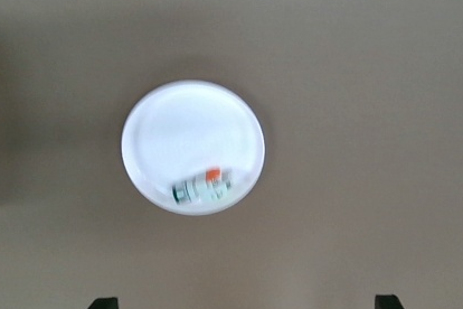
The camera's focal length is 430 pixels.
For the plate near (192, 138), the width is 0.18 m.
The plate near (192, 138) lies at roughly 0.57 m from the camera.
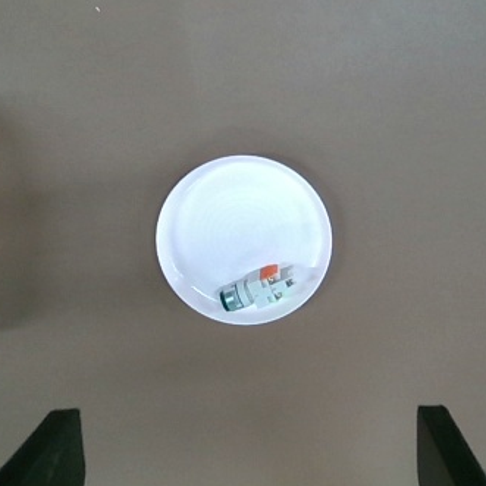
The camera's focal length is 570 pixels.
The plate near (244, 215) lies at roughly 0.60 m from the camera.
